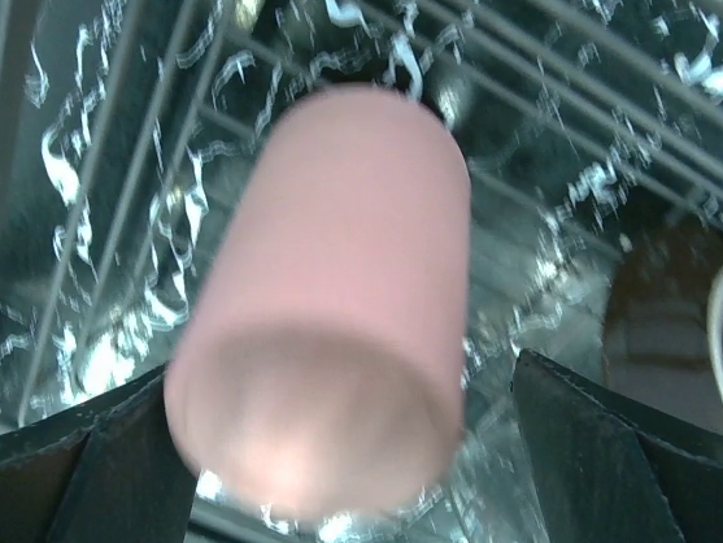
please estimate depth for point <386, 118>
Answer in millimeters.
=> 171 mm
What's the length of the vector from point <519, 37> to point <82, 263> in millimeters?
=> 235 mm
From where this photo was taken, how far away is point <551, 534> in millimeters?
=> 113 mm
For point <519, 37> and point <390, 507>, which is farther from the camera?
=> Point <519, 37>
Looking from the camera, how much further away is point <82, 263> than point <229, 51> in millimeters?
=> 52 mm
